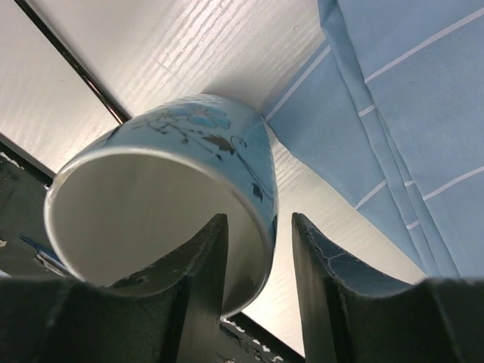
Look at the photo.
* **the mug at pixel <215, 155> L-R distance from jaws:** 0.013 meters to the left.
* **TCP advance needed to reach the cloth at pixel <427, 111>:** 0.057 meters.
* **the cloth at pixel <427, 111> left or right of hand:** Right.
